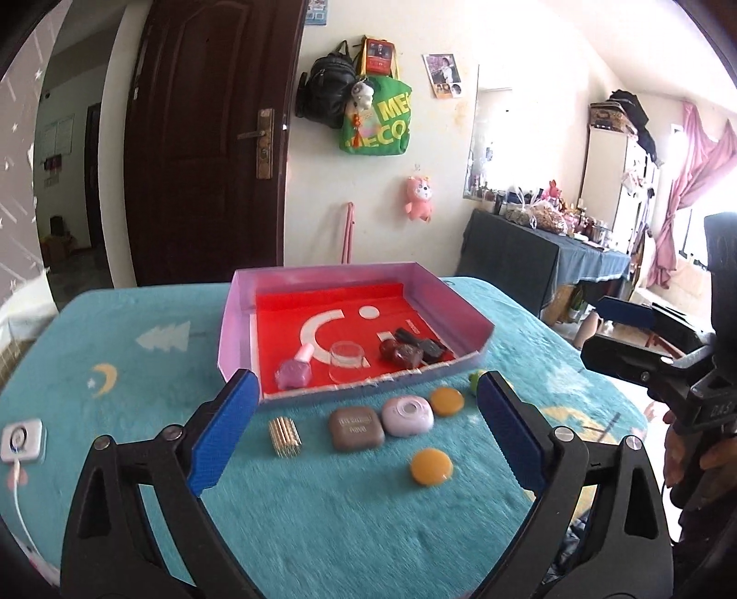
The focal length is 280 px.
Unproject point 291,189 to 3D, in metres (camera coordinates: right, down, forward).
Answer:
(-0.350, -0.493, 1.250)

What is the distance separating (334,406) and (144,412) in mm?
217

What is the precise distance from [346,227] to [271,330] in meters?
1.056

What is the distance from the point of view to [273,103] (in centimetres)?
78.9

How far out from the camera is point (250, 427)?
0.241m

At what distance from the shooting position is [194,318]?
0.387 meters

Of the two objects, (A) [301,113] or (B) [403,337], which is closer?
(B) [403,337]

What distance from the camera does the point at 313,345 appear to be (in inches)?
14.57

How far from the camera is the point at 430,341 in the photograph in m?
0.367

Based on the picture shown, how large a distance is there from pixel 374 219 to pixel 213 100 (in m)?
0.973

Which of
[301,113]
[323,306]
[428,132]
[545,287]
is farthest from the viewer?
[428,132]

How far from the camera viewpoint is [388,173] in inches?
53.16

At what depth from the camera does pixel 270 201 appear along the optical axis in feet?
3.136

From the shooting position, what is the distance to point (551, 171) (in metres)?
1.663

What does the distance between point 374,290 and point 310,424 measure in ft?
0.899

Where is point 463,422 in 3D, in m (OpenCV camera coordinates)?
(0.105, 0.139, 0.271)

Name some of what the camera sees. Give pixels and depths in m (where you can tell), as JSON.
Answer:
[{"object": "cable", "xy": [15, 491]}, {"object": "clear cup", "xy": [348, 366]}, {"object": "pink box", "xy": [465, 317], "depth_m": 0.382}, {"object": "brown case", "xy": [356, 427], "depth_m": 0.240}, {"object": "glittery bottle", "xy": [407, 354], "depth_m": 0.336}, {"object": "lilac case", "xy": [407, 414], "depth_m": 0.252}]

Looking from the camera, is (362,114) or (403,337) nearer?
(403,337)
